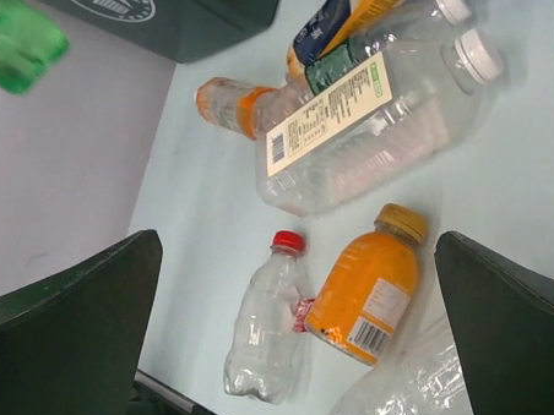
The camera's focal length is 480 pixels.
Relative to the camera, the surface at (x=416, y=414) sits at a depth of thirty-one centimetres.
Measured from the camera, the closer of the surface at (x=118, y=74) and the surface at (x=120, y=323) is the surface at (x=120, y=323).
The offset in depth of the surface at (x=129, y=60) relative to the surface at (x=387, y=228) is fifty-one centimetres.
In the depth comparison of the surface at (x=21, y=316) and the surface at (x=332, y=116), the closer one is the surface at (x=21, y=316).
The distance of the surface at (x=387, y=228) from the surface at (x=129, y=60) is about sixty-nine centimetres.
